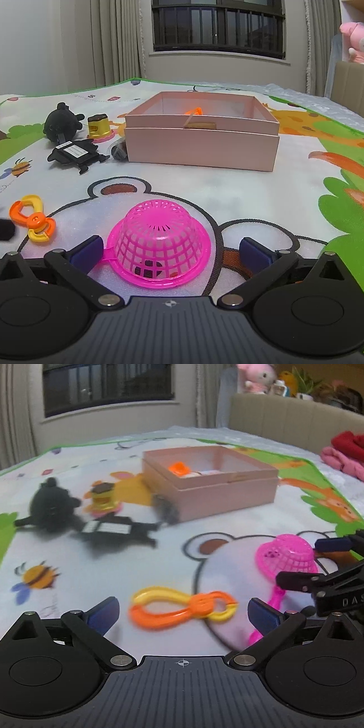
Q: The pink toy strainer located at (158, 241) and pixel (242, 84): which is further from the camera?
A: Pixel (242, 84) is more distant.
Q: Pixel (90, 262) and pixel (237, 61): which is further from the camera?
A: Pixel (237, 61) is more distant.
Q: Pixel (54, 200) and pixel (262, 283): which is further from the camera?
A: Pixel (54, 200) is more distant.
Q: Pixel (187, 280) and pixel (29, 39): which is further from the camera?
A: Pixel (29, 39) is more distant.
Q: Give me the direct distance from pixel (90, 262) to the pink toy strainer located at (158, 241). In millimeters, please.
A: It comes to 40 mm.
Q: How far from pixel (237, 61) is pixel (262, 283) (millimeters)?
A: They're about 2232 mm apart.
